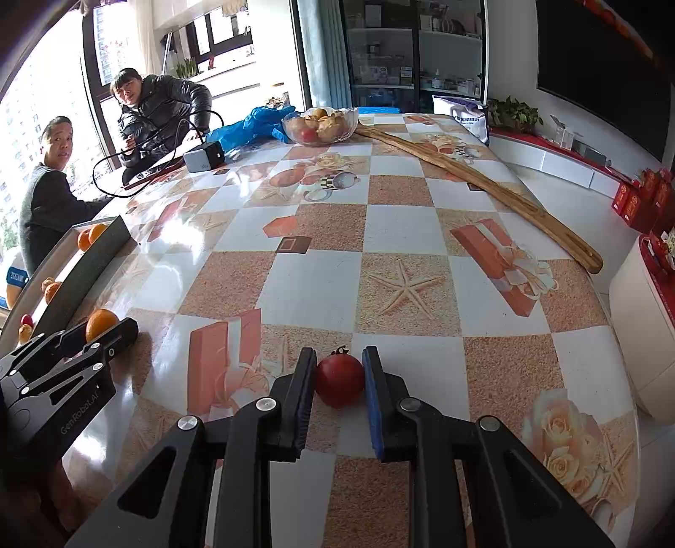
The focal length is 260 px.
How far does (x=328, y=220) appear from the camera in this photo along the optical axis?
211mm

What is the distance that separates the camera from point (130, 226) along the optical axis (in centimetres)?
26.8

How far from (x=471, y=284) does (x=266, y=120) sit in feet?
1.471

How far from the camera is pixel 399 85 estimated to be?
51.06 inches

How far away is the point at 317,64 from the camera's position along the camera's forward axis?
102.4 centimetres

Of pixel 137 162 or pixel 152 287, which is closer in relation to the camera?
pixel 152 287

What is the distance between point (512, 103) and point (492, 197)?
1927 mm

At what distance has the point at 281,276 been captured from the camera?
0.173 metres

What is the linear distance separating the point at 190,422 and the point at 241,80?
1865mm

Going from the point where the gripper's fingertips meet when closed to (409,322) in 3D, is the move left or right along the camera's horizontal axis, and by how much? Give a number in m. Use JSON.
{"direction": "right", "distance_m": 0.038}

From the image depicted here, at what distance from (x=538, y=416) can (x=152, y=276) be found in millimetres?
297

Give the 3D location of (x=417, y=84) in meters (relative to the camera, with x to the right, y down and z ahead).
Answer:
(0.504, -1.315, 1.250)

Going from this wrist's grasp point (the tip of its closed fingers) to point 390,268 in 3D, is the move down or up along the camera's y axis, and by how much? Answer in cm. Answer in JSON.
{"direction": "up", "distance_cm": 4.9}

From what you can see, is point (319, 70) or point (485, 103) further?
point (485, 103)

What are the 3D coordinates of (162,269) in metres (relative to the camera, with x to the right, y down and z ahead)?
(-0.159, -0.016, 0.193)

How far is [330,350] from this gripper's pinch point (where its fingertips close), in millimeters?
8

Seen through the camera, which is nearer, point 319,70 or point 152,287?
point 152,287

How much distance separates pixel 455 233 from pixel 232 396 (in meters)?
0.190

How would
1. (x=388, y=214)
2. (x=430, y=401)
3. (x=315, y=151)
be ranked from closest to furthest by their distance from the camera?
(x=430, y=401) → (x=388, y=214) → (x=315, y=151)

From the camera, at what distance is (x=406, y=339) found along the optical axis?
0.134 m

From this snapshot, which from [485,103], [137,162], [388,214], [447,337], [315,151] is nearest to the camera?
[447,337]

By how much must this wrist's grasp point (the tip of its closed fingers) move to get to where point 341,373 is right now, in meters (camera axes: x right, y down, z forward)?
(0.000, -0.001, -0.026)

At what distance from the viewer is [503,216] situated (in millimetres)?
199

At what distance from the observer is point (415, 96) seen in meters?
1.316

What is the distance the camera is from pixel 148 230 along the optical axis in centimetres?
24.7

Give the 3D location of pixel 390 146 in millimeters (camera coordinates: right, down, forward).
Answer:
(73, -204, 331)

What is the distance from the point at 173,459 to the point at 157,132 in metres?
1.574
